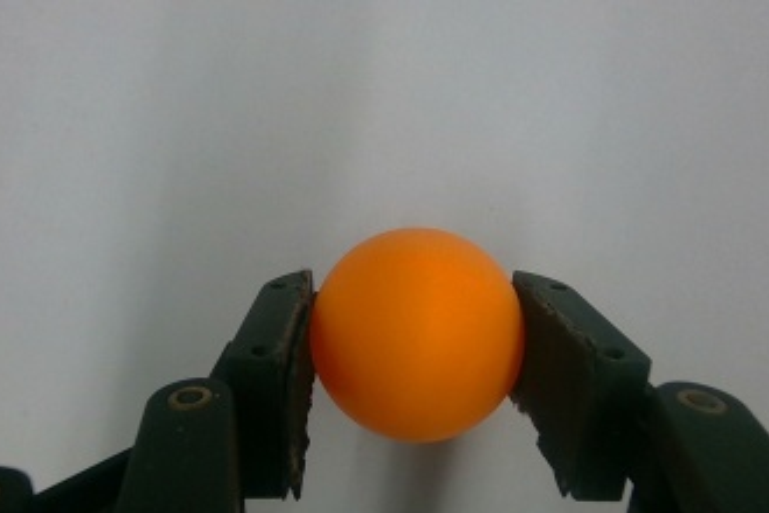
Input: Determine the physical width of the orange ball. Give it in m. Round it.
Output: 0.04
